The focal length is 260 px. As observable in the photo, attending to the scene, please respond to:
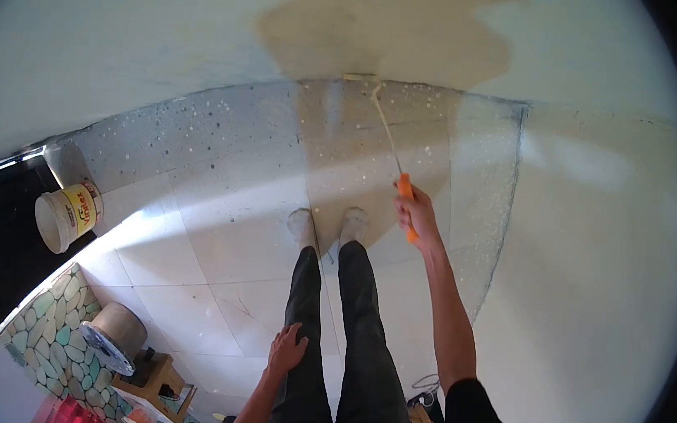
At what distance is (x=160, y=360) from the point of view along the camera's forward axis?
1.289 meters

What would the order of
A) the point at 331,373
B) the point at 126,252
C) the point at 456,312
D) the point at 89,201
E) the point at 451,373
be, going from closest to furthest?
the point at 451,373, the point at 456,312, the point at 331,373, the point at 89,201, the point at 126,252

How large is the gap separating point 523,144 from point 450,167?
42.8 cm

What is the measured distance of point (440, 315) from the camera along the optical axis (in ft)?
1.345

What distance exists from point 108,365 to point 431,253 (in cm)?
210.1

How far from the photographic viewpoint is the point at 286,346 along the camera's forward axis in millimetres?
520

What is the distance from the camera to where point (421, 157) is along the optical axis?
97.7 centimetres

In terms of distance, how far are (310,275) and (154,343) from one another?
1453 millimetres

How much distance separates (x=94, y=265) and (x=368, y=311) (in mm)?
1733

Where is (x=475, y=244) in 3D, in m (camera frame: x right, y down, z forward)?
(0.698, 0.161, 1.147)

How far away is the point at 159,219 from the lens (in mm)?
1004

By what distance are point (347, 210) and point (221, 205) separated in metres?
0.533

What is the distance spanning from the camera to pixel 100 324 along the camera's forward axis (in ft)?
2.983

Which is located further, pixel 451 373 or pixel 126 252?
pixel 126 252

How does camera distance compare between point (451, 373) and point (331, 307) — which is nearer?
point (451, 373)

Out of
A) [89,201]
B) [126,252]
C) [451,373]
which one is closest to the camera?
[451,373]

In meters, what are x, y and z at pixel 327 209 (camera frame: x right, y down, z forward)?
(-0.044, -0.007, 1.023)

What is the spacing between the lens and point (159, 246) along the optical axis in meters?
1.062

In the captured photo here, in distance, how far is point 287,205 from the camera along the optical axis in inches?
39.55

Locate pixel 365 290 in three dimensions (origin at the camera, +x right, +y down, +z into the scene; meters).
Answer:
(0.085, 0.234, 0.735)

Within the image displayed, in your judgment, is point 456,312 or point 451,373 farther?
point 456,312

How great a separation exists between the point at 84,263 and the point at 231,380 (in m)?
1.375

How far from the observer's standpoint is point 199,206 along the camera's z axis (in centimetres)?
99.6
